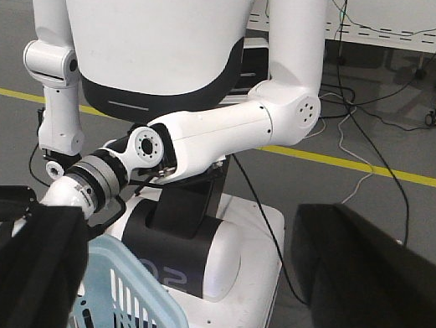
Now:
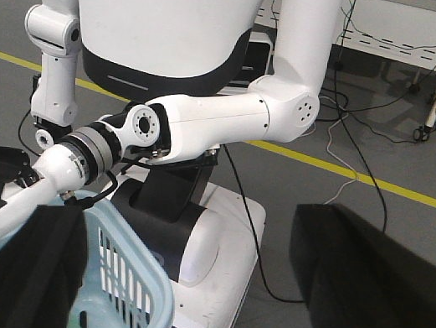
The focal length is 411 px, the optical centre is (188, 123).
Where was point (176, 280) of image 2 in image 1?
[201, 296]
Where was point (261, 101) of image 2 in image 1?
[261, 107]
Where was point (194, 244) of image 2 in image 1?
[215, 258]
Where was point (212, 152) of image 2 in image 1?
[219, 164]
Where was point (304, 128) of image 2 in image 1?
[308, 129]
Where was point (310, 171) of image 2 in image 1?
[325, 170]
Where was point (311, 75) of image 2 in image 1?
[308, 76]
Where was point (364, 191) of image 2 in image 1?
[382, 184]
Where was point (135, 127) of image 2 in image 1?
[138, 149]
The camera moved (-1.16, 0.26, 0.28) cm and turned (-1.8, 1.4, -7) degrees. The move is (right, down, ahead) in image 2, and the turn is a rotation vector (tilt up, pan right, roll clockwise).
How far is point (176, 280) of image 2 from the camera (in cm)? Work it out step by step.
In image 1: (201, 296)
Lens distortion: small
Without the rotation = (201, 296) rotated by (1.8, -1.4, 7) degrees = (171, 281)
Disparity in x = 171 - 176 = -5 px, too small to triangulate
Depth ≈ 94.3 cm
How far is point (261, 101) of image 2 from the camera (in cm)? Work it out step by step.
In image 1: (261, 107)
Lens distortion: small
Without the rotation = (261, 107) rotated by (1.8, -1.4, 7) degrees = (253, 103)
Disparity in x = 253 - 261 = -8 px, too small to triangulate
Depth ≈ 60.4 cm
